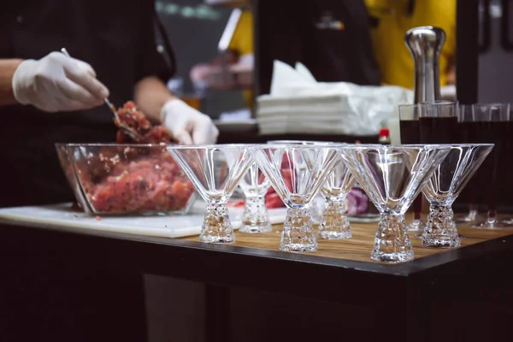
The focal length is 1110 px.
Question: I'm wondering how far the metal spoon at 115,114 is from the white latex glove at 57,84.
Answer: around 0.4 feet

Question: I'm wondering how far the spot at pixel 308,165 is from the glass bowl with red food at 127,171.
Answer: around 1.3 feet

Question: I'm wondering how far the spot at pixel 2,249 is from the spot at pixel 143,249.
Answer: around 1.0 feet

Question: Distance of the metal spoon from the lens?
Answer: around 5.5 feet

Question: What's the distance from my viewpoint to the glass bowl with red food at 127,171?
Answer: around 5.3 feet

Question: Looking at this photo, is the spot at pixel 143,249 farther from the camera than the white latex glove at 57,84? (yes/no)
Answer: no

